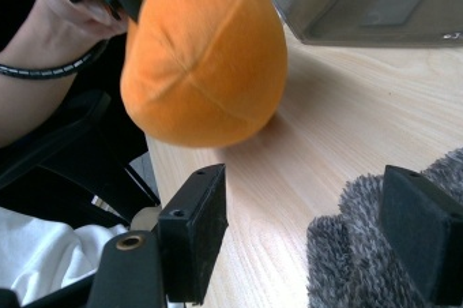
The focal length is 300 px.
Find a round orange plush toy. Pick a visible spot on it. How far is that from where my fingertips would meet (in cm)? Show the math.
Where the fingertips would meet: at (298, 180), depth ≈ 11.2 cm
Round orange plush toy: at (203, 78), depth ≈ 16.5 cm
Ahead = object depth - fingertip depth = 16.5 - 11.2 = 5.3 cm
Right of the fingertips ≈ -4.9 cm
Down from the fingertips ≈ -5.4 cm
Straight-line distance = √(ahead² + right² + down²) = √(5.3² + (-4.9)² + (-5.4)²) = 9.0 cm
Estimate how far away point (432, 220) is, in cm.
7.0
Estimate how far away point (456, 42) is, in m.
0.214
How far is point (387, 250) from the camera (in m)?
0.117
